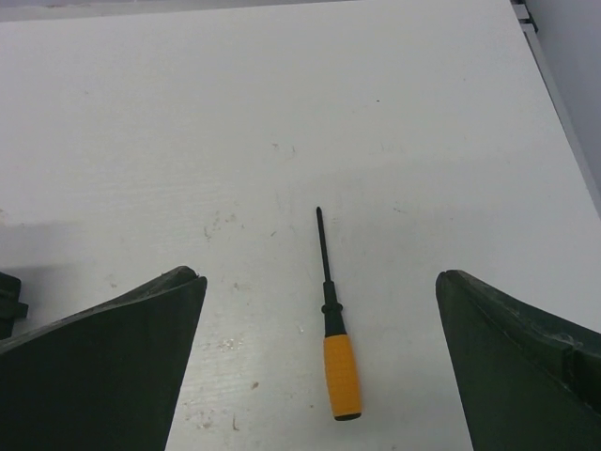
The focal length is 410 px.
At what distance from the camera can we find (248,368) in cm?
29.7

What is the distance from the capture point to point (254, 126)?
14.54 inches

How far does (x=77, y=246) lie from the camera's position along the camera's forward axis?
0.329m

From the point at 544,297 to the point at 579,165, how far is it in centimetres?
15.1

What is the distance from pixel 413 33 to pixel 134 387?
419mm

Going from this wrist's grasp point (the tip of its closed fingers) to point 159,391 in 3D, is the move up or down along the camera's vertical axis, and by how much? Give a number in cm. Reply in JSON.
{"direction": "down", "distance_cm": 2.8}

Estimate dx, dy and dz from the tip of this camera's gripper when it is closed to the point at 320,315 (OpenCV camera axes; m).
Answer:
(0.009, 0.050, 0.161)

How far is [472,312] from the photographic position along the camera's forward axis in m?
0.112

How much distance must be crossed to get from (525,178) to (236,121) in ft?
0.871

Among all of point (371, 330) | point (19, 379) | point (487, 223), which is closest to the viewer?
point (19, 379)

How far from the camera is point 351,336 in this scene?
30.5 cm

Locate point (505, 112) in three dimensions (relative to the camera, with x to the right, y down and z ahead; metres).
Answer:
(0.197, -0.109, 0.377)

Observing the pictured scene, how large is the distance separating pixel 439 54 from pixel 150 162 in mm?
295

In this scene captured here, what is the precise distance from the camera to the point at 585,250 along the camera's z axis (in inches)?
12.96

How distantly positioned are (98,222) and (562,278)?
38.1 cm

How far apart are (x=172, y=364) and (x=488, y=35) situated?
0.440 m

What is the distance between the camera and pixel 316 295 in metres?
0.316

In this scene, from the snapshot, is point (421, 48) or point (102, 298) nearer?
point (102, 298)

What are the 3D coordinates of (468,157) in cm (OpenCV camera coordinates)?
(15.2, -6.2, 36.0)

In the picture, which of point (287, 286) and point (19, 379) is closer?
point (19, 379)

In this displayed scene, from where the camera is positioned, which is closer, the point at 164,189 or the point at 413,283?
the point at 413,283

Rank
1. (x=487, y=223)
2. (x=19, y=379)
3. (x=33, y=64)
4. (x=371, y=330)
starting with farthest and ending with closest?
(x=33, y=64)
(x=487, y=223)
(x=371, y=330)
(x=19, y=379)

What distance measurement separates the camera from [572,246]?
0.330 metres

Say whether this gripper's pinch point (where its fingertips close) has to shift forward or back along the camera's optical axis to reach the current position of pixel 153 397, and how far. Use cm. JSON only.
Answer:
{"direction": "back", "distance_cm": 3.7}

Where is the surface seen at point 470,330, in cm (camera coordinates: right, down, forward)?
(4.9, 3.0, 11.3)

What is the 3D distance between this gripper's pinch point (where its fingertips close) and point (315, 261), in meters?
0.177

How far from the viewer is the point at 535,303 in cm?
31.4
